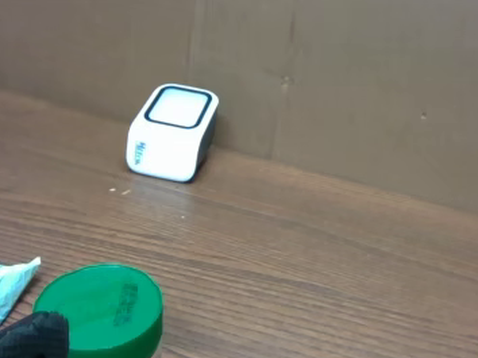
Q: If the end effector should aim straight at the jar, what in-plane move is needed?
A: left 3.4 in / down 3.5 in
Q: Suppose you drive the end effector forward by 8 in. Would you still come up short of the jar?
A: no
